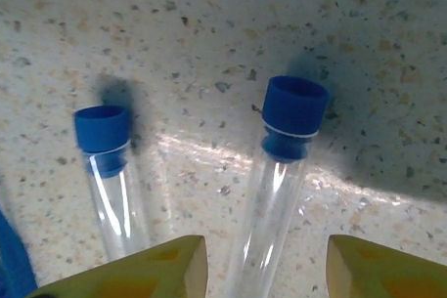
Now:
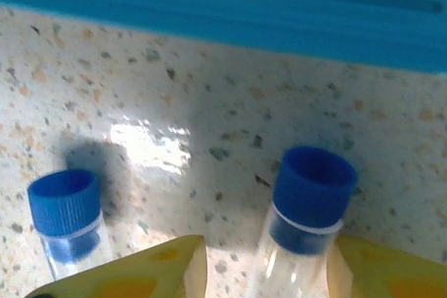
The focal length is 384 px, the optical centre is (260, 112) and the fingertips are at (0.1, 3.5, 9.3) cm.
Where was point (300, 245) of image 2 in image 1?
[286, 149]
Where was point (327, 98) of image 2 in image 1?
[305, 34]
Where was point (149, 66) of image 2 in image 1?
[167, 15]
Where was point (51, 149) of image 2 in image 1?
[90, 89]
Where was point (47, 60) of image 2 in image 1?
[90, 14]
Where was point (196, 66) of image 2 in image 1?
[203, 13]
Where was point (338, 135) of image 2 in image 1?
[316, 66]
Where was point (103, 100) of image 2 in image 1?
[132, 45]
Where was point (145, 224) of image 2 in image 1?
[164, 152]
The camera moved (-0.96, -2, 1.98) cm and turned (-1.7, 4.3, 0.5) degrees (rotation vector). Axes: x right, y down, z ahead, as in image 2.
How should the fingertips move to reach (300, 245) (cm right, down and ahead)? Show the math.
Same point in image 1: (286, 149)
Lens distortion: small
With the camera's turn undone = (286, 149) rotated by (1.7, -4.3, -0.5) degrees = (257, 137)
Disparity in y = 137 − 245 = -108 px
Pixels from centre = 137 − 112 = 25 px
Depth = (focal length × move down − pixels from centre × move ahead) ÷ disparity = (384 × (-2) − 25 × 1.98) ÷ (-108) = (-768 − 49.5) ÷ (-108) = -817.5 ÷ (-108) = 7.6 cm
Right of the camera = (x − centre x) × depth ÷ focal length = (300 − 260) × 7.6 ÷ 384 = 0.8 cm
Down from the camera = (y − centre y) × depth ÷ focal length = (245 − 112) × 7.6 ÷ 384 = 2.6 cm
From the fingertips = (right, down, depth) − fingertips = (0.8, 2.6, 7.6) − (0.1, 3.5, 9.3) = (0.7, -0.9, -1.7) cm
Between the fingers? maybe
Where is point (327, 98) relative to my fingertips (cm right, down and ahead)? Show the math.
Same point in image 1: (305, 34)
Lens distortion: small
With the camera's turn undone = (305, 34) rotated by (1.7, -4.3, -0.5) degrees = (275, 22)
Disparity in y = 22 − 98 = -76 px
Pixels from centre = 22 − 112 = -90 px
Depth = (focal length × move down − pixels from centre × move ahead) ÷ disparity = (384 × (-2) − (-90) × 1.98) ÷ (-76) = (-768 − (-178.2)) ÷ (-76) = -589.8 ÷ (-76) = 7.8 cm
Right of the camera = (x − centre x) × depth ÷ focal length = (327 − 260) × 7.8 ÷ 384 = 1.4 cm
Down from the camera = (y − centre y) × depth ÷ focal length = (98 − 112) × 7.8 ÷ 384 = -0.3 cm
From the fingertips = (right, down, depth) − fingertips = (1.4, -0.3, 7.8) − (0.1, 3.5, 9.3) = (1.3, -3.8, -1.5) cm
Between the fingers? no
